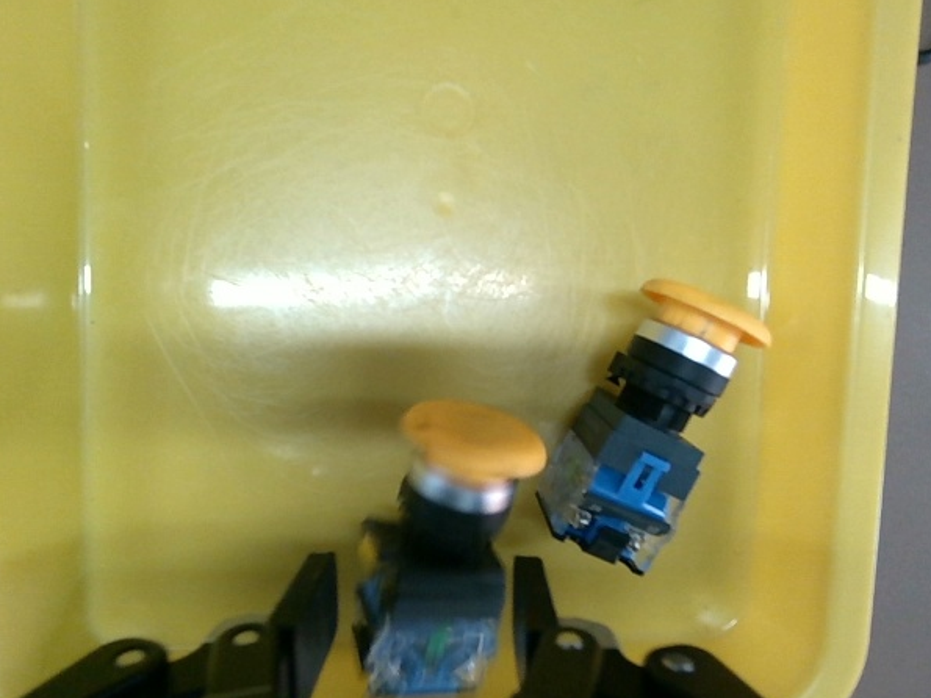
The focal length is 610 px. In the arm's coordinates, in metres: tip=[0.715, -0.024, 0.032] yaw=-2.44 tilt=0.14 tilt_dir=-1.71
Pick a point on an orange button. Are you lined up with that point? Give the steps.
Orange button: at (440, 542)
Where the gripper would land: (427, 590)
Error right in the image ≈ 0.003 m
Error up in the image ≈ 0.016 m
Image right, in the arm's axes = (cos(yaw), sin(yaw)) = (cos(-2.44), sin(-2.44)) = (-0.764, -0.645)
Image up, in the arm's axes = (-sin(yaw), cos(yaw)) = (0.645, -0.764)
Move = error right * image right + error up * image up = 0.003 * (-0.764, -0.645) + 0.016 * (0.645, -0.764) = (0.008, -0.014) m
Goal = tip + move = (0.715, -0.024) + (0.008, -0.014) = (0.723, -0.038) m
Distance to move = sqrt(0.008^2 + (-0.014)^2) = 0.016 m
Lined up (within 0.02 m)? 0.016 < 0.02, so yes
